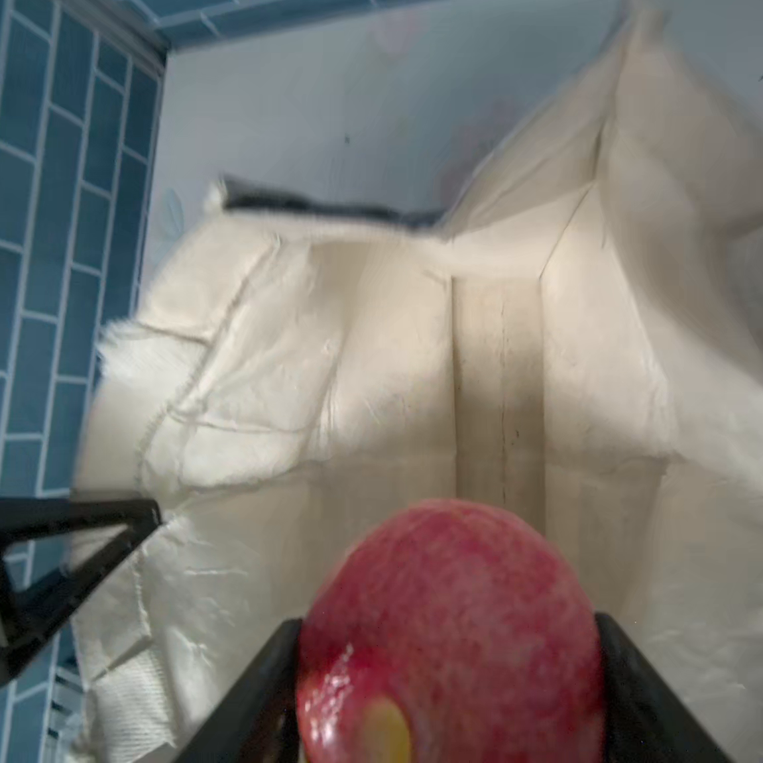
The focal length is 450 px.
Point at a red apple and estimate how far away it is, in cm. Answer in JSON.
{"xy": [449, 659], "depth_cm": 6.7}
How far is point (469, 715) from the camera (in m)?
0.065
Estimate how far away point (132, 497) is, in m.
0.222
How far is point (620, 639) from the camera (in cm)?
8.5
